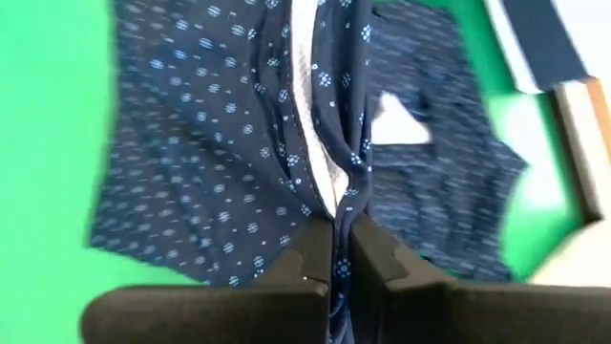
**Measure the straight-line distance from the point at (383, 235) to the point at (479, 26). [millimetres] Digits only.**
482

**Quick one: depth of the point at (184, 243) in millimetres? Digits only.**
283

**Which is the closer of the two, the point at (383, 235) or the point at (479, 26)?**
point at (383, 235)

**What's the camera depth reading for the point at (120, 292) in millimetres? Digits only.**
34

**Distance from the point at (186, 263) to the point at (197, 80) in millimetres? Digits only.**
169

**How far from the camera would you say the point at (186, 263) is in millimetres? Digits only.**
284

